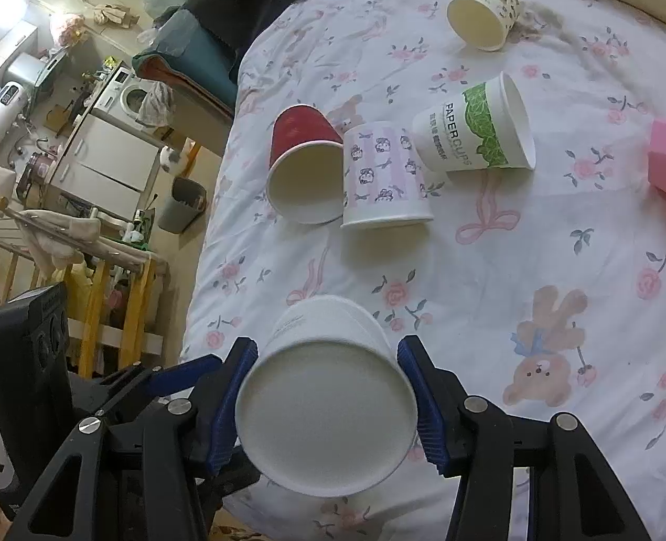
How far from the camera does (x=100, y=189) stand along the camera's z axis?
1.946 meters

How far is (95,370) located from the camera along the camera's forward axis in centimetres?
144.0

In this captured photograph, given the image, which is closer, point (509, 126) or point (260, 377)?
point (260, 377)

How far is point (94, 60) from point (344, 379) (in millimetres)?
3445

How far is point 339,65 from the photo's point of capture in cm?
38.9

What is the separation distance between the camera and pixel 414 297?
9.50 inches

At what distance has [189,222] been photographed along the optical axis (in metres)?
1.546

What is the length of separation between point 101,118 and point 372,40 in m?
2.682

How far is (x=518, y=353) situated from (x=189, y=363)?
0.225m

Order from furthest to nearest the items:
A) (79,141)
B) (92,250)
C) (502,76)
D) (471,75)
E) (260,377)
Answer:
(79,141) > (92,250) > (471,75) > (502,76) > (260,377)

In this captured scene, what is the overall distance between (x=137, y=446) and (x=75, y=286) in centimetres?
194.5

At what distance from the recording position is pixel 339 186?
0.288 m

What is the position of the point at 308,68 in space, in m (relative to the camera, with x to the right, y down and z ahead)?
(-0.037, -0.306, 0.423)

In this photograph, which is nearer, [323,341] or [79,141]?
[323,341]

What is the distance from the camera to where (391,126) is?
0.210 metres

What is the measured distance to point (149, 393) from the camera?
18.8 centimetres

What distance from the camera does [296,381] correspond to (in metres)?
0.088

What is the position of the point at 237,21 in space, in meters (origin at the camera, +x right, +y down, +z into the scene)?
(-0.223, -0.584, 0.569)

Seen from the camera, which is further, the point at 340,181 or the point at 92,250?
the point at 92,250

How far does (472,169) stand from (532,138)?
6.5cm

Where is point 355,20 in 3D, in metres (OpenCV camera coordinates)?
(0.039, -0.402, 0.405)

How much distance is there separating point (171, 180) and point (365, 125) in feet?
7.109

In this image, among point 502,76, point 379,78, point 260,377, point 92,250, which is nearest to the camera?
point 260,377
